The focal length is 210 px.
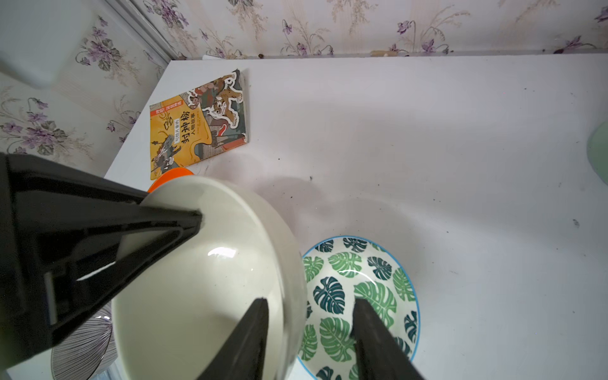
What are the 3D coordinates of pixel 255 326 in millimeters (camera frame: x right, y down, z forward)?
(-18, 46, 77)

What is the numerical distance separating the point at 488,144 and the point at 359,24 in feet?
0.889

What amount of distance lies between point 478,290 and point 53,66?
2.663ft

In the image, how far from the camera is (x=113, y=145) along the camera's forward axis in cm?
55.6

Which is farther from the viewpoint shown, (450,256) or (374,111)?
(374,111)

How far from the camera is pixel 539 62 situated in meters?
0.282

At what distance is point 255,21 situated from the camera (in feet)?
1.433

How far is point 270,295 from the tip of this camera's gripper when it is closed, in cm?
6.5

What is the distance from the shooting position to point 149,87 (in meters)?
0.602

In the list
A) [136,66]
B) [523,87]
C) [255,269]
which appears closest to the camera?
[255,269]

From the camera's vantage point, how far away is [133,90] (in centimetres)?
57.1

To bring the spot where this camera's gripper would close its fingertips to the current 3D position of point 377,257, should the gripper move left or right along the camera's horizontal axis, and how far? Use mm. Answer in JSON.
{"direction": "right", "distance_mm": 71}

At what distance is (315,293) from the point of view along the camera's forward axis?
0.795ft

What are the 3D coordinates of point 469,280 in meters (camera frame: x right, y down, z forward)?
(0.175, 0.092, 0.228)

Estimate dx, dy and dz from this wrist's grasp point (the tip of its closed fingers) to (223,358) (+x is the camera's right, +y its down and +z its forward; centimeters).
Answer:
(-2.5, -0.4, -3.3)

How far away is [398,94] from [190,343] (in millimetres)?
372

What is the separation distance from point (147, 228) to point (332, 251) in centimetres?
16.8

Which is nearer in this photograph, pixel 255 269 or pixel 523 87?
pixel 255 269

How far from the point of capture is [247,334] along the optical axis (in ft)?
0.234

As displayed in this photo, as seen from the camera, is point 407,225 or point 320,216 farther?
point 320,216

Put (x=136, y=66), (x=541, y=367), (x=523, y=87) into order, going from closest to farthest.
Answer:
(x=541, y=367) < (x=523, y=87) < (x=136, y=66)

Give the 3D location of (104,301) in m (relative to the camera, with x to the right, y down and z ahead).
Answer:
(-0.101, 0.053, 0.106)

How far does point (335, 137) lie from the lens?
13.41 inches

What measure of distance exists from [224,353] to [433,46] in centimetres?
45.9

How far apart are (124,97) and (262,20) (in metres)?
0.420

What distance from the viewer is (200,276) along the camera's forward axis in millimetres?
159

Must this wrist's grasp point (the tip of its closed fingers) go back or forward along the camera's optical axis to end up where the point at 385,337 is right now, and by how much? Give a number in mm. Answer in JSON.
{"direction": "back", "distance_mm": 24}
